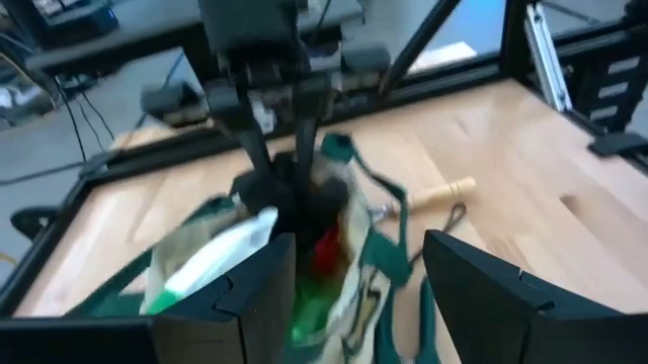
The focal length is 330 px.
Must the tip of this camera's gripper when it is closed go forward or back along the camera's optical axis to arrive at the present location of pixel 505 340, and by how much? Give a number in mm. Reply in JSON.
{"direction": "back", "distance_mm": 44}

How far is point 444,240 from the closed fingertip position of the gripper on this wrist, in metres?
0.028

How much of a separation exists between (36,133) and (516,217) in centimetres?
409.5

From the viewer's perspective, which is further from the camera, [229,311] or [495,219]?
[495,219]

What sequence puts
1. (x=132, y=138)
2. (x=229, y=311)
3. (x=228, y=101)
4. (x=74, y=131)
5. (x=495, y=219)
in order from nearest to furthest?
(x=229, y=311) < (x=228, y=101) < (x=495, y=219) < (x=132, y=138) < (x=74, y=131)

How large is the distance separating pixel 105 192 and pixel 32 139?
11.359ft

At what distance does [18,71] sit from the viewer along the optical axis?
11.174 ft

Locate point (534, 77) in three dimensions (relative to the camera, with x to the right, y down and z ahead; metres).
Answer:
(0.318, -0.166, 0.498)

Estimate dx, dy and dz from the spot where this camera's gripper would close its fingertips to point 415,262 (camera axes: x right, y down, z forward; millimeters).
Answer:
(76, 56, 208)

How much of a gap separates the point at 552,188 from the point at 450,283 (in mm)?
331

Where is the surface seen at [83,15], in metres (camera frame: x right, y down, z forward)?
(-0.539, -0.377, 0.719)

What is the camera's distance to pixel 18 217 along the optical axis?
475mm

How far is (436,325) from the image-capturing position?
10.63 inches

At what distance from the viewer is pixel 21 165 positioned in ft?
8.744

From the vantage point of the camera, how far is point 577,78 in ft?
1.756

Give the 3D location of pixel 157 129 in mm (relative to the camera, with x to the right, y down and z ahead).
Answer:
(-342, -112, 660)

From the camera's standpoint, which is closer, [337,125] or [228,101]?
[228,101]

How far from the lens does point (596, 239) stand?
293 mm

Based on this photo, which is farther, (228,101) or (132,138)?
(132,138)

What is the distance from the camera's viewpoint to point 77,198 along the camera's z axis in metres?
0.516

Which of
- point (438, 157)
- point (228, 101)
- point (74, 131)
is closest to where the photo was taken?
point (228, 101)

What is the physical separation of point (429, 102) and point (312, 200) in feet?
1.173

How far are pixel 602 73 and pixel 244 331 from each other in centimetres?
68.7

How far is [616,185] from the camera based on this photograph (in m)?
0.329

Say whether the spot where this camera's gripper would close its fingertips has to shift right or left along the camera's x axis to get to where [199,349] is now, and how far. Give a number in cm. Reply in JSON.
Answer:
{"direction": "left", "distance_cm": 2.7}

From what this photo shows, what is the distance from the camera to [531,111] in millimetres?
448

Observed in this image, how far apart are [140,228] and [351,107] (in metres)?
0.360
